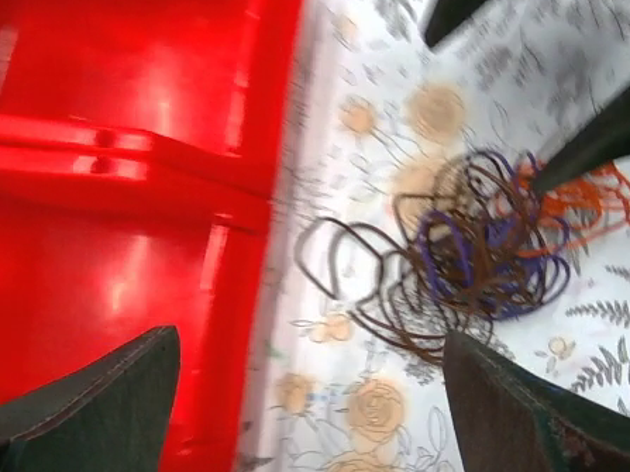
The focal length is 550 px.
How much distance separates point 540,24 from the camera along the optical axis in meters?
0.279

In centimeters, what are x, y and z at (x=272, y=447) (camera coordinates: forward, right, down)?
(25.8, -2.0, 10.1)

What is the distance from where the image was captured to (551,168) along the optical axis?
0.190 m

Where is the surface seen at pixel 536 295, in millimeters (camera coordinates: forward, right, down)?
(255, 103, 28)

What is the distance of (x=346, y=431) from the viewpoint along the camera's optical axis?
0.841ft

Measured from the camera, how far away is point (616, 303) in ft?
0.833

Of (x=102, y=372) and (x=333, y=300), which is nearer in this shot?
(x=102, y=372)

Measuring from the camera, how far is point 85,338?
27.3cm

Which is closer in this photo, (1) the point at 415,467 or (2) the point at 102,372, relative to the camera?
(2) the point at 102,372

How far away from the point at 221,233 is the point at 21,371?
0.448ft

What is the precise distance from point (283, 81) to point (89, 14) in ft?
0.418

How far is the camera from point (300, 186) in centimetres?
27.8

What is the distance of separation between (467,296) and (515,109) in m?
0.096

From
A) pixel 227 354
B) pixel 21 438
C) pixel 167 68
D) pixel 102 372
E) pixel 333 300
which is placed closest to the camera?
pixel 21 438

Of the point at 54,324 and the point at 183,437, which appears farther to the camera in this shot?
the point at 54,324

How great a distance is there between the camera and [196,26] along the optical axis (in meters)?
0.295

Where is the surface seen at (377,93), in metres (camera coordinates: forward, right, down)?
(0.282, 0.031, -0.071)

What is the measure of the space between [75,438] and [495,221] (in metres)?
0.212

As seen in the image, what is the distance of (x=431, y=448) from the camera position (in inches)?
9.89

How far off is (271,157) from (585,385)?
0.582 feet

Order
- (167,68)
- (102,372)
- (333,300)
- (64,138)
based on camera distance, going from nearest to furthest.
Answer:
(102,372)
(64,138)
(333,300)
(167,68)

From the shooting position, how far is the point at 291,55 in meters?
0.256

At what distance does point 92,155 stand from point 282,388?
0.135 metres
